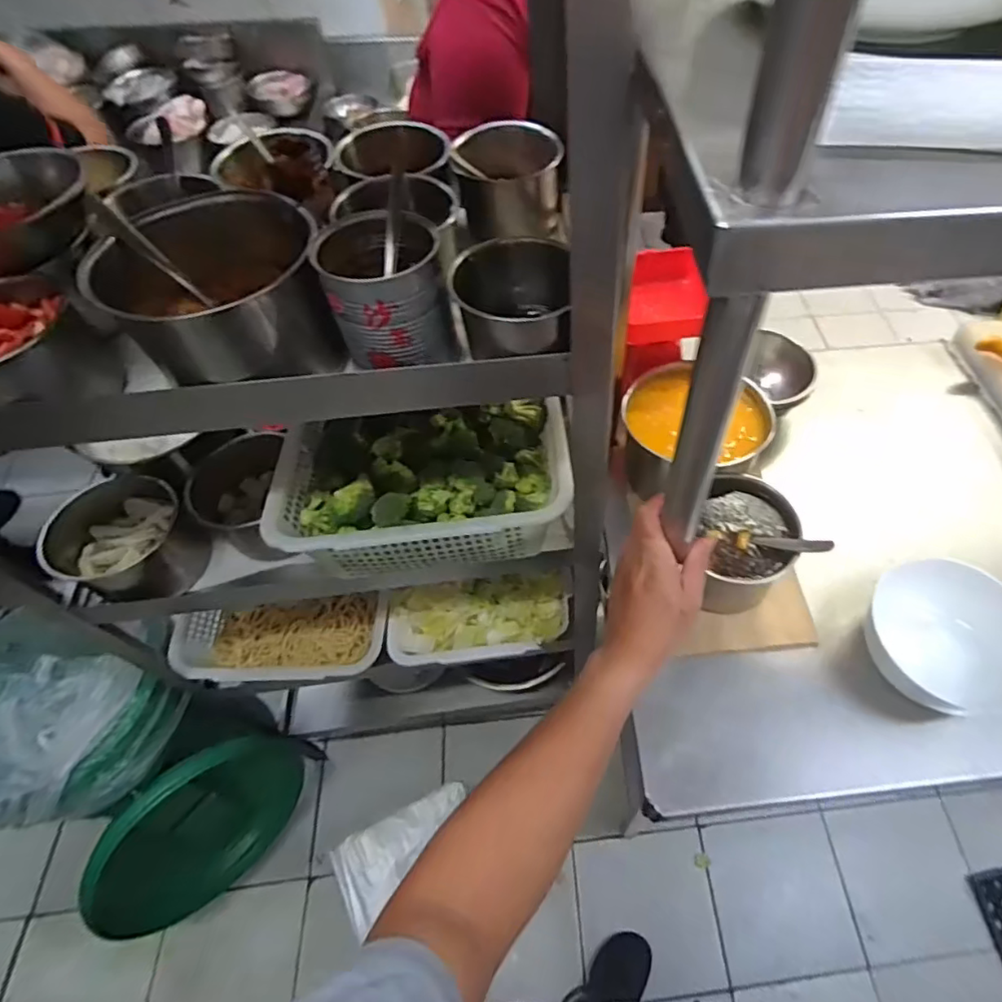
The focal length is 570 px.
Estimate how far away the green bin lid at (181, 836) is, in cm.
110.9
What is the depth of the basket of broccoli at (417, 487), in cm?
74.4
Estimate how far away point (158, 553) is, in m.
0.708
